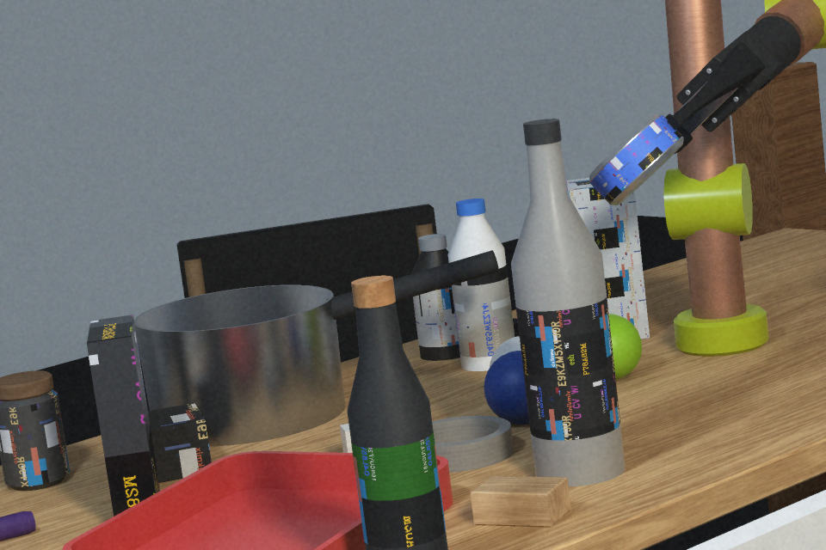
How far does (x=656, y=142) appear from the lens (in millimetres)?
1720

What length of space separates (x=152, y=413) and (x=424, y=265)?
407 mm

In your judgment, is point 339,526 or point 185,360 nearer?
point 339,526

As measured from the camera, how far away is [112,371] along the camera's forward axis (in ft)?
5.622

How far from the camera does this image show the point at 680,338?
6.882 ft

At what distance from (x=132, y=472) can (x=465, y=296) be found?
0.511 metres

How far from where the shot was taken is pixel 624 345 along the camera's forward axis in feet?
6.560

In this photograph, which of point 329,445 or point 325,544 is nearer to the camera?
point 325,544

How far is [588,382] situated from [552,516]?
0.437 ft

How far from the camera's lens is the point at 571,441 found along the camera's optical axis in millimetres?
1691

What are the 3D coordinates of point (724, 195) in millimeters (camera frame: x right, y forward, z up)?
(312, 2048, 80)

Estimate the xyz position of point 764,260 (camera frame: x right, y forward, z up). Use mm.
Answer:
(433, 2521, 17)

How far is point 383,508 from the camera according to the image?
146.5cm

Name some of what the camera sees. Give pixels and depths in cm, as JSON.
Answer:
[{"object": "jar", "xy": [31, 432], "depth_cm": 187.8}, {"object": "block", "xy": [520, 501], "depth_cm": 160.5}]

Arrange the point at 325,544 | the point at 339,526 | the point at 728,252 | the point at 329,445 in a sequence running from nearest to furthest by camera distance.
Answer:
the point at 325,544, the point at 339,526, the point at 329,445, the point at 728,252

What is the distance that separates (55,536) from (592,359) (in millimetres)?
480

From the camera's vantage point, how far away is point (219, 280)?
3294mm

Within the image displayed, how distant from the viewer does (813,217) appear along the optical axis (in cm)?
328.2
